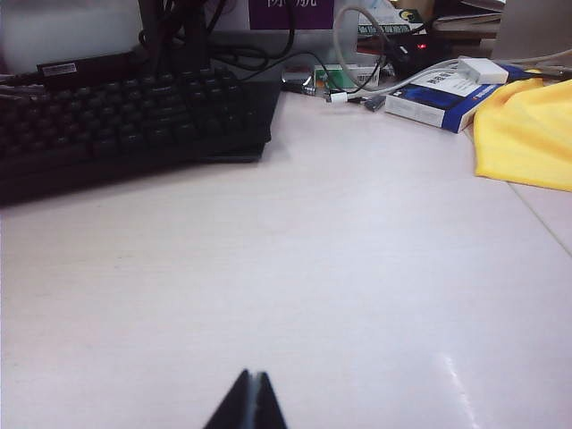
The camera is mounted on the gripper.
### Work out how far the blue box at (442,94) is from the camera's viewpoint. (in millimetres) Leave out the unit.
498

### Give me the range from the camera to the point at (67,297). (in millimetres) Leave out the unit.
278

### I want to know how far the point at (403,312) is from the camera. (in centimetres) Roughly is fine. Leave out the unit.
26

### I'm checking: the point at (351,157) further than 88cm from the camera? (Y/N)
N

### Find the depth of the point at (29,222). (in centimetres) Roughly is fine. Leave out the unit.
34

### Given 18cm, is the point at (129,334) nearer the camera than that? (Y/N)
N

